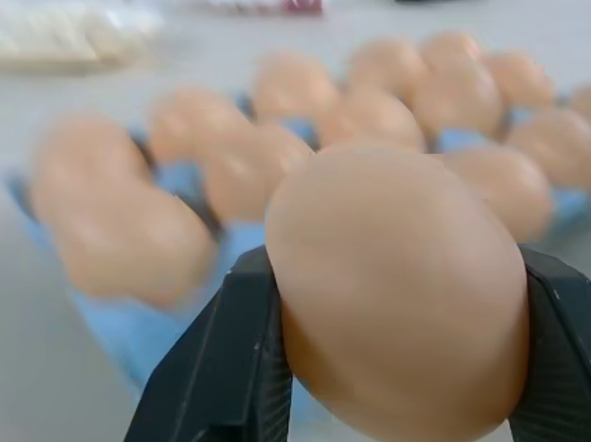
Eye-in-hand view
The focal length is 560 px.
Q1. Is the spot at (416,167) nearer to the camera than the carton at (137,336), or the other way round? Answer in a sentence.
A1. The spot at (416,167) is closer to the camera.

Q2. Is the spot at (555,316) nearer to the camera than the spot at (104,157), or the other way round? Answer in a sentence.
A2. The spot at (555,316) is closer to the camera.

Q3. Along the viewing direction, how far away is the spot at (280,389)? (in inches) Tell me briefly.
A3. Depth: 3.0 in.

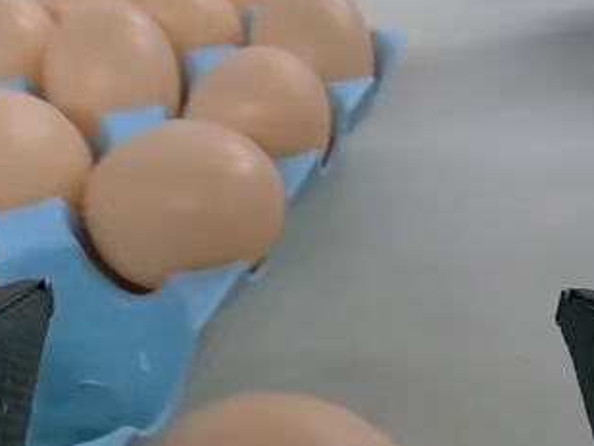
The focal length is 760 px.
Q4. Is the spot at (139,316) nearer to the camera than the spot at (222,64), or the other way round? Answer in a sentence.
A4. The spot at (139,316) is closer to the camera.

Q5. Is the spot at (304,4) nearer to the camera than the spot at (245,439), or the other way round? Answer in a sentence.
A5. The spot at (245,439) is closer to the camera.

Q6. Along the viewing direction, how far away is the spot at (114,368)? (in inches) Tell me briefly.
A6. Depth: 6.6 in.

